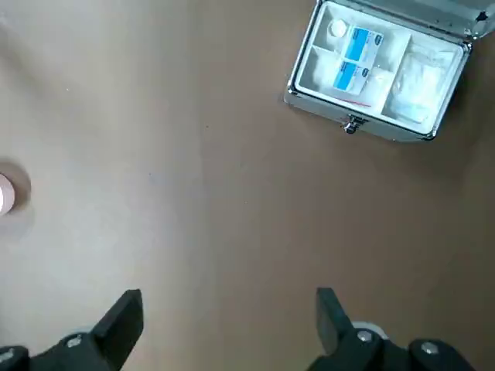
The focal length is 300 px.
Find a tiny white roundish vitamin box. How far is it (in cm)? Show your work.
Position in the image: (8, 195)
Edge pixels: (7, 178), (7, 212)
Span in the image = 212 - 178 = 34 px
Actual span: about 7.2 cm
Distance = focal length * actual span / span in the image = 300 * 7.2 / 34 = 63.5 cm
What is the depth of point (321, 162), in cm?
60.0
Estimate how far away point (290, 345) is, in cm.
64.8
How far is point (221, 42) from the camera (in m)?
0.58
